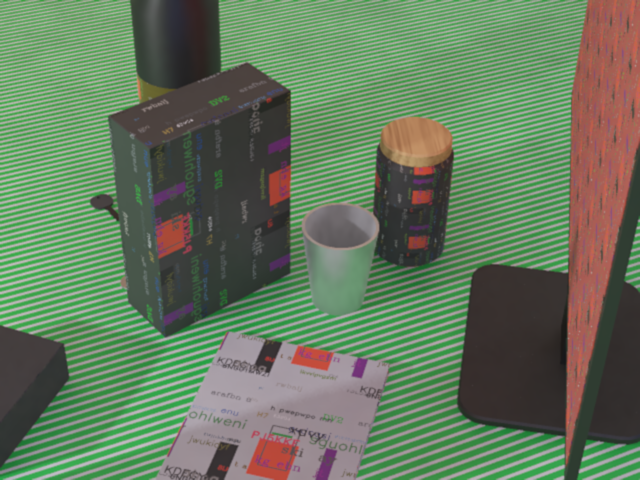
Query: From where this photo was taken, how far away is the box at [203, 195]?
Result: The depth is 1056 mm.
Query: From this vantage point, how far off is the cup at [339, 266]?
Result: The depth is 1101 mm.
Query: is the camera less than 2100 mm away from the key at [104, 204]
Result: Yes
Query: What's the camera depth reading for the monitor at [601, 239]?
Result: It's roughly 786 mm from the lens.
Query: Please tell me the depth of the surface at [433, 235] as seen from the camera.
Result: It's about 1186 mm away.
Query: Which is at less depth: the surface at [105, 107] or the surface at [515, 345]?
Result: the surface at [515, 345]
